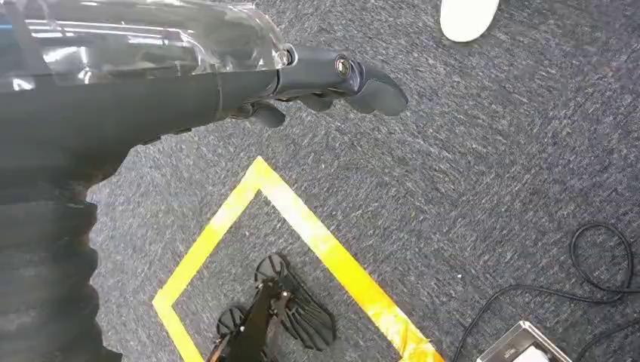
### So how far away from us is point 151,154 in this picture (cm)?
96.6cm

### What's the depth to point 543,304 (cm)?
50.6cm

### Not the pixel distance, the real one: how far is point 548,174 from point 151,154 (cm)?
97.4cm

### From the camera, how far is point 548,174 (cm)?
51.6cm

